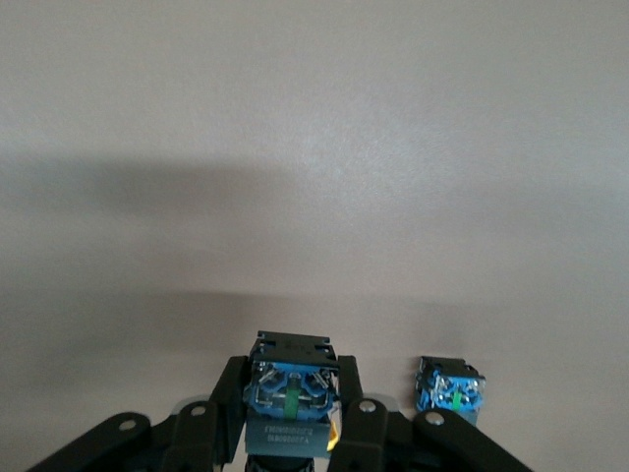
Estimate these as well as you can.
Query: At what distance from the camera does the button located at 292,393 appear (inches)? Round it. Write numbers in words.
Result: Six inches
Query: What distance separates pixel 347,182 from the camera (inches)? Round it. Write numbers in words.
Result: Nine inches
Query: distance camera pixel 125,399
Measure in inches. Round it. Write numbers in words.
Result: Nine inches
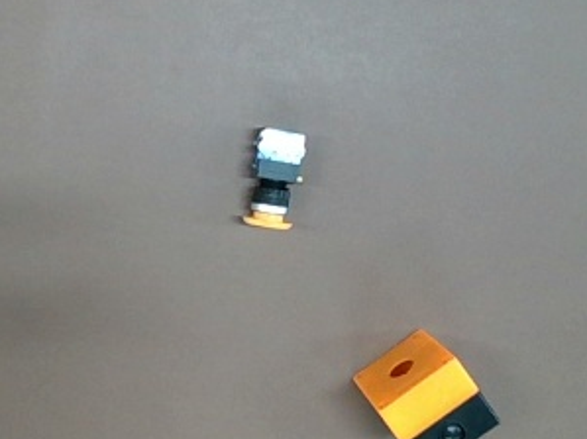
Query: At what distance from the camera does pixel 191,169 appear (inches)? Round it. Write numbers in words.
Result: Twenty-four inches
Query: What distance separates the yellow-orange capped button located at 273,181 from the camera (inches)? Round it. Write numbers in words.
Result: Twenty-four inches
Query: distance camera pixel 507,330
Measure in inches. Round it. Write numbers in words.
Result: Twenty-seven inches
